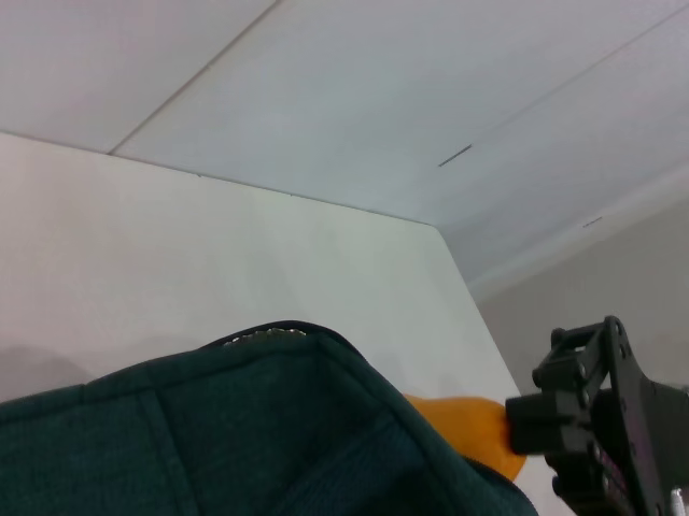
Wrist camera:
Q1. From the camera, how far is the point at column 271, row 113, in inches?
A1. approx. 20.0 in

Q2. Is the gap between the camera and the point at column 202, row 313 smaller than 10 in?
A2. no

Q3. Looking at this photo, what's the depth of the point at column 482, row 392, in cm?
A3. approx. 82.1 cm

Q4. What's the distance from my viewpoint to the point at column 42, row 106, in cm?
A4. approx. 40.6 cm

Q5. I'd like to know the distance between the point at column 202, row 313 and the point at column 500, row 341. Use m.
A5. approx. 1.281 m

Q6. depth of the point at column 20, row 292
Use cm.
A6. approx. 36.9 cm

